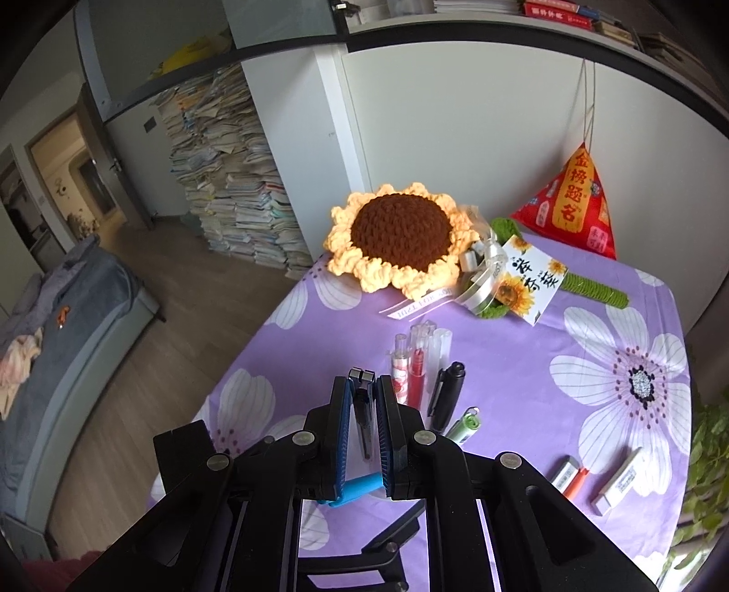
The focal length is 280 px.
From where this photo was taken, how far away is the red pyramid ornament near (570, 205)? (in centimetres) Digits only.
34.9
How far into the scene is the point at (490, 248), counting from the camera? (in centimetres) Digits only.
27.0
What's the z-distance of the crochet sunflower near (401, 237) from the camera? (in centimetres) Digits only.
31.4
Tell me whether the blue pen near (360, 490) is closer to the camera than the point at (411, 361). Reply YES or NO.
YES
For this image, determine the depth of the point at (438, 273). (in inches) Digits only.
12.3
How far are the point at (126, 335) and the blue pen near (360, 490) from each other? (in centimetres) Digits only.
145.6
